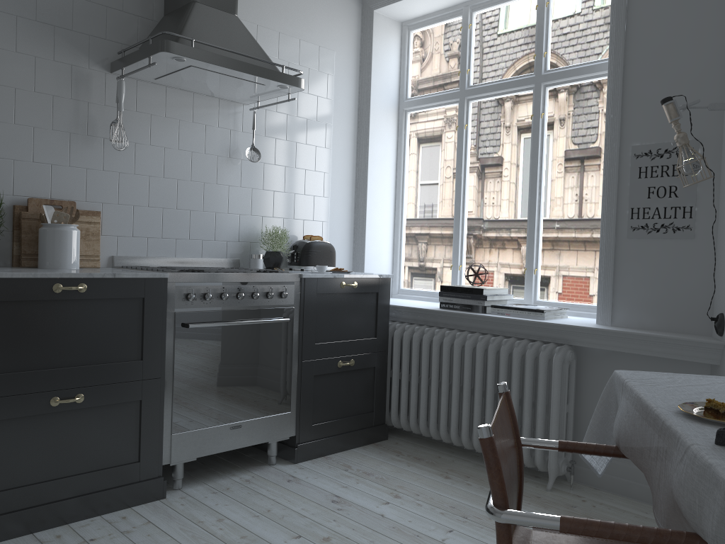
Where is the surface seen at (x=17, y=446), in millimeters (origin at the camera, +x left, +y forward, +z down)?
(1347, 2450, 681)

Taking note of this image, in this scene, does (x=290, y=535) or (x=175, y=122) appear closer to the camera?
(x=290, y=535)

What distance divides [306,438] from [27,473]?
1.43 m

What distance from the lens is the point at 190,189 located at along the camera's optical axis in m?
3.59

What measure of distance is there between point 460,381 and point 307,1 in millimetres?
2628

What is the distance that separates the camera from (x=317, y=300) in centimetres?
350

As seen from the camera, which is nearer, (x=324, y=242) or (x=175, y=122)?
(x=175, y=122)

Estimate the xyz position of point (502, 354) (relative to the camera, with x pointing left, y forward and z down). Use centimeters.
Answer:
(-75, 335, 44)

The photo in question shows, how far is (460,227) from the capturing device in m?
4.25

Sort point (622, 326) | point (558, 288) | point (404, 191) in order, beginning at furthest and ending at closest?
point (404, 191)
point (558, 288)
point (622, 326)

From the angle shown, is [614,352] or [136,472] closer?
[136,472]

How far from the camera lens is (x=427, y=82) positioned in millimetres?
4510

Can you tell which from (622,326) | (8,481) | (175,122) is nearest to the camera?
(8,481)

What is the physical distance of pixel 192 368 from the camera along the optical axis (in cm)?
296

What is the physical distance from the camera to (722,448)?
107 cm

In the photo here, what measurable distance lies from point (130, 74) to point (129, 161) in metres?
0.47

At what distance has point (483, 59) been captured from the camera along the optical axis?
13.7 feet

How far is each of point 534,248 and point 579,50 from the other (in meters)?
1.19

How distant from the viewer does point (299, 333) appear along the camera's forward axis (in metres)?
3.41

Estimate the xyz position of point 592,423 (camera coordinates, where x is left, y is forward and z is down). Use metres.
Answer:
(-0.67, 1.83, 0.44)

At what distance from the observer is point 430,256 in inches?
176

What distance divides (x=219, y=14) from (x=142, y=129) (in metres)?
0.73

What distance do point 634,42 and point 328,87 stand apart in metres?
1.97
